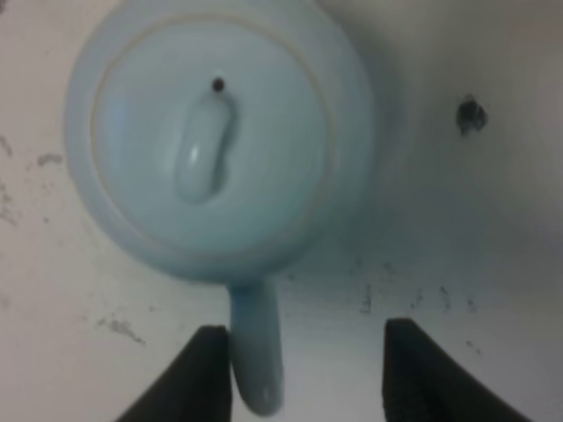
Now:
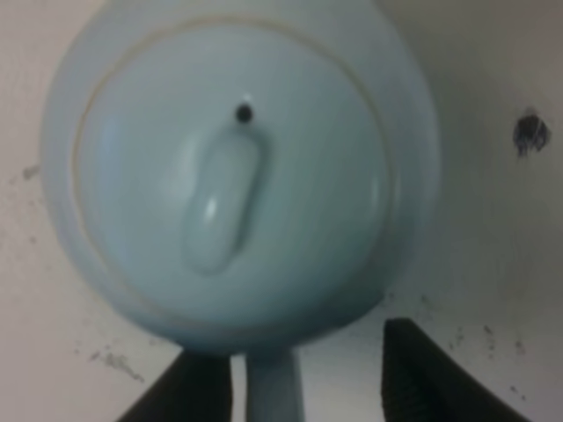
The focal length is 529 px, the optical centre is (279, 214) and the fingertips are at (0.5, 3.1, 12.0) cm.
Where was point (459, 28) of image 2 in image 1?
[406, 28]
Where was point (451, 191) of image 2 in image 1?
[405, 168]
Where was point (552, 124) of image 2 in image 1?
[488, 108]
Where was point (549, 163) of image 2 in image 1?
[488, 142]
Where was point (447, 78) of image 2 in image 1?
[398, 71]
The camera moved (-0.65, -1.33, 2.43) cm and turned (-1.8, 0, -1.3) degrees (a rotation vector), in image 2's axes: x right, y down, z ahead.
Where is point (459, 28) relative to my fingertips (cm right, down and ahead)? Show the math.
Match in image 1: (406, 28)
Lens distortion: small
With the camera's turn undone = (406, 28) rotated by (1.8, 0, 1.3) degrees = (412, 12)
Shift in x = 412 - 459 = -47 px
Pixels from centre = 412 - 279 = 133 px
Depth = (focal length * move right - pixels from centre * move ahead) / shift = (529 * (-0.65) - 133 * 2.43) / (-47) = (-343.85 - 323.19) / (-47) = -667.04 / (-47) = 14.2 cm
Right of the camera = (x - centre x) * depth / focal length = (459 - 279) * 14.2 / 529 = 4.8 cm
Down from the camera = (y - centre y) * depth / focal length = (28 - 214) * 14.2 / 529 = -5.0 cm
From the fingertips = (right, down, depth) - fingertips = (4.8, -5.0, 14.2) - (0.5, 3.1, 12.0) = (4.3, -8.1, 2.2) cm
Between the fingers? no
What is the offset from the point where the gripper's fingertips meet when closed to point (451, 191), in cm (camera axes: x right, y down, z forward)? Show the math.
Match in image 1: (405, 168)
Lens distortion: small
With the camera's turn undone = (405, 168) rotated by (1.8, 0, 1.3) degrees = (407, 154)
Shift in x = 407 - 451 = -44 px
Pixels from centre = 407 - 279 = 128 px
Depth = (focal length * move right - pixels from centre * move ahead) / shift = (529 * (-0.65) - 128 * 2.43) / (-44) = (-343.85 - 311.04) / (-44) = -654.89 / (-44) = 14.9 cm
Right of the camera = (x - centre x) * depth / focal length = (451 - 279) * 14.9 / 529 = 4.8 cm
Down from the camera = (y - centre y) * depth / focal length = (191 - 214) * 14.9 / 529 = -0.6 cm
From the fingertips = (right, down, depth) - fingertips = (4.8, -0.6, 14.9) - (0.5, 3.1, 12.0) = (4.3, -3.7, 2.9) cm
Between the fingers? no
